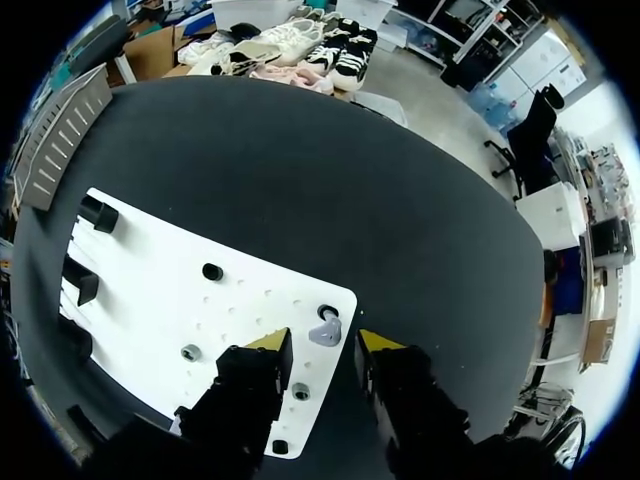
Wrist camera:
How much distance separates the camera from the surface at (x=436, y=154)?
20.0 centimetres
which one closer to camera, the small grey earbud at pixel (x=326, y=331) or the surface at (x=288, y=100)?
The small grey earbud at pixel (x=326, y=331)
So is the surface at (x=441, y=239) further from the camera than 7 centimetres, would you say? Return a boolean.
True
